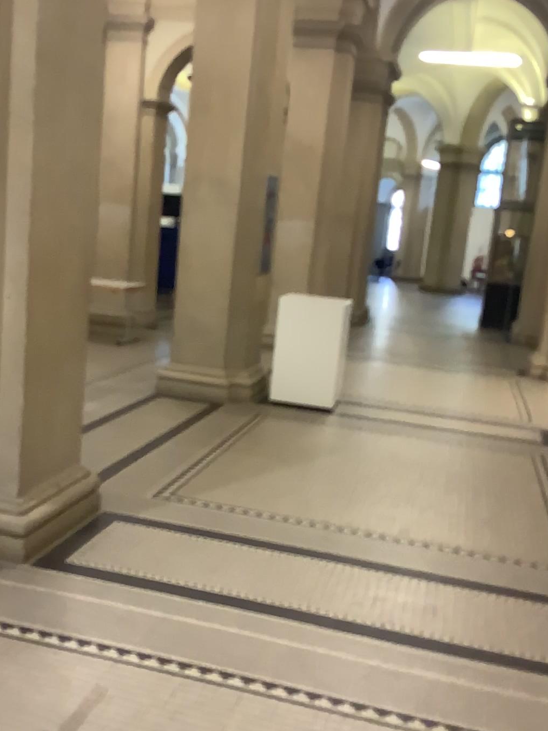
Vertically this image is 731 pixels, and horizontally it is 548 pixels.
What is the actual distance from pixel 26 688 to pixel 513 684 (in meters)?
1.76

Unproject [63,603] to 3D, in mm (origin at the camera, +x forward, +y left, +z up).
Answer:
(3437, 862, -972)

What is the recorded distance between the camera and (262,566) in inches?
159

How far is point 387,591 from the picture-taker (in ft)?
12.8

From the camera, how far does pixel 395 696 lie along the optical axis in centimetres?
303

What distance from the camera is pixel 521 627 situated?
3678 millimetres

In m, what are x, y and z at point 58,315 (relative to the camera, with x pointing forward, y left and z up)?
(4.14, 1.06, 0.25)

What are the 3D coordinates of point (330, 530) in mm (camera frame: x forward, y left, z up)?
(4574, -304, -885)

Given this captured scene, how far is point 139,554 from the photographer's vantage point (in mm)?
4025

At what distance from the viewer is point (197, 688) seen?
293 centimetres

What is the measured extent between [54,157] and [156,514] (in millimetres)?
1922

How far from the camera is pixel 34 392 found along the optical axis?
3969mm

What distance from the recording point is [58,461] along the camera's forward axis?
4.27m

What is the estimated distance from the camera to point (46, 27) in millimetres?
3668
